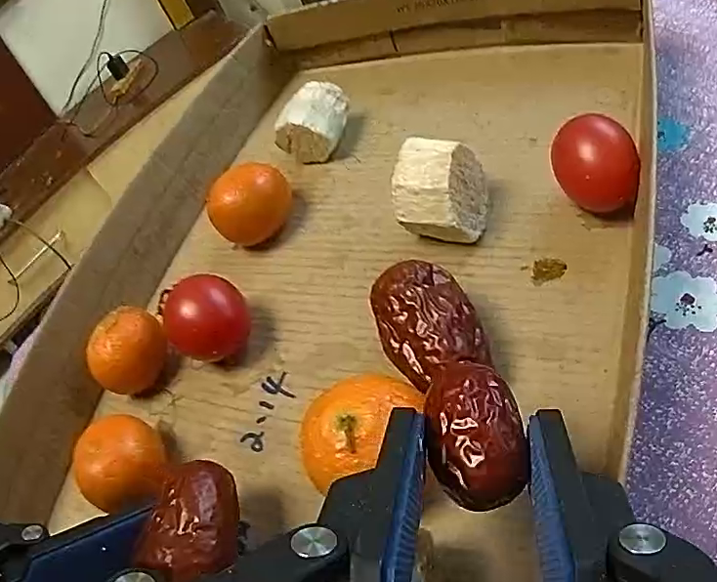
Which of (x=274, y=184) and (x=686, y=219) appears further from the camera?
(x=274, y=184)

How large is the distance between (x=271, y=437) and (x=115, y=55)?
72.02 inches

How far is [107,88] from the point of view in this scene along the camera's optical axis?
169.6 cm

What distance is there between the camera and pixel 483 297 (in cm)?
18.5

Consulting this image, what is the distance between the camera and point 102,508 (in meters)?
0.18

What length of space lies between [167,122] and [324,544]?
65.91 inches

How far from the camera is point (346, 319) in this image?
200mm

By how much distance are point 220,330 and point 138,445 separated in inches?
1.84

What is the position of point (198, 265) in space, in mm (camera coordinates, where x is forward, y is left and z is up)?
(253, 69, 11)

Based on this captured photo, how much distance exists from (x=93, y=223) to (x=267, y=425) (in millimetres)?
1623

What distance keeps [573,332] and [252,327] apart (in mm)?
112

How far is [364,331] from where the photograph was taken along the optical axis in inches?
7.67

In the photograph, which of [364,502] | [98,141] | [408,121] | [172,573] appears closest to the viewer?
[364,502]

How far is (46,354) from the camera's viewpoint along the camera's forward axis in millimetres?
214

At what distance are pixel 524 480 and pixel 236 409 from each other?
113mm

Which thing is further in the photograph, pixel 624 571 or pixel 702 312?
pixel 702 312

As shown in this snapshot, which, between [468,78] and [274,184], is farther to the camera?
[468,78]

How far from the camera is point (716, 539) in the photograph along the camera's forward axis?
123 millimetres

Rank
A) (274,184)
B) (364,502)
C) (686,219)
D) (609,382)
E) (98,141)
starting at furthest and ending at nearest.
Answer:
(98,141)
(274,184)
(686,219)
(609,382)
(364,502)

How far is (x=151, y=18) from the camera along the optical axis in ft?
5.92

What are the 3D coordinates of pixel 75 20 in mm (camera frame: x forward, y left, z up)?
(1673, 965, 854)

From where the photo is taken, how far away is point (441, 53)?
0.28 metres

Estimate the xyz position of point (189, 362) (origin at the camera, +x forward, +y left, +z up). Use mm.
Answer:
(219, 64, -27)
